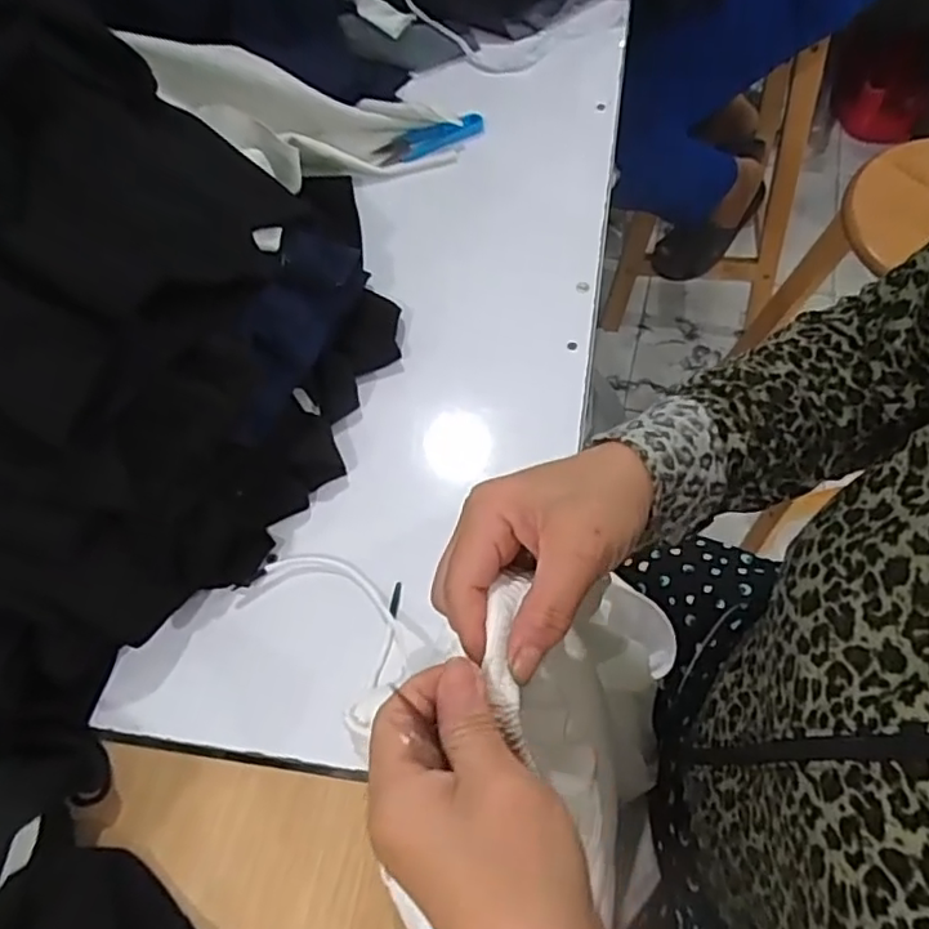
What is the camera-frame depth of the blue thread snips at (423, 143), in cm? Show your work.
Edge pixels: (375, 154), (483, 119)
True span parallel to the image plane ≈ 11.5 cm
Apparent span = √((483 - 375)² + (154 - 119)²) = 114 px
Focal length ≈ 720 px
Distance = focal length · true span / apparent span = 720 · 11.5 / 114 = 72.6 cm
